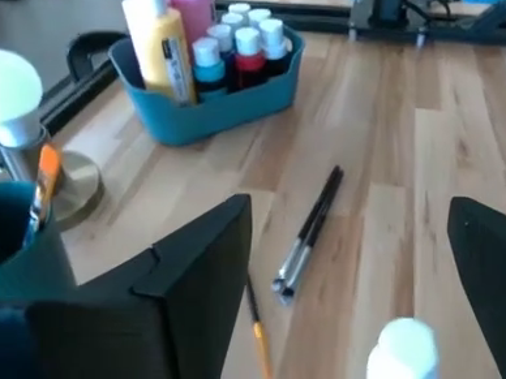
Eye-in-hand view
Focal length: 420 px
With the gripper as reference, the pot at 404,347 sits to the right.
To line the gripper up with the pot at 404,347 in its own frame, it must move 3.7 inches down.
